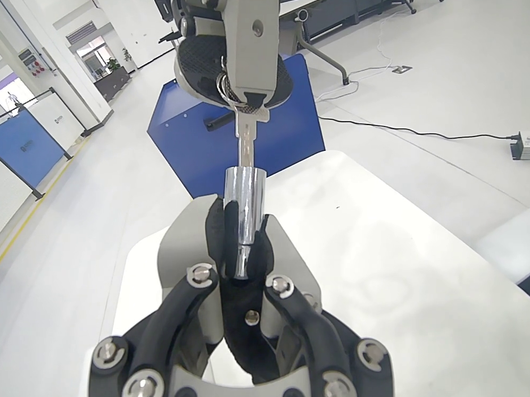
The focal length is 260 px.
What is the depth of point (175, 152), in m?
0.648
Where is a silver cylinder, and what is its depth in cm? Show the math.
Pixel: (244, 182)
Endpoints: (239, 278), (246, 166)
Size in the image = √((246 − 239)² + (278 − 166)²) = 112 px
Real size ≈ 4.9 cm
Distance from the camera = focal length × real size ÷ size in the image = 260 × 4.9 ÷ 112 = 11.4 cm
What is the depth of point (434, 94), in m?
1.674
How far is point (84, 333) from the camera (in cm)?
138.5
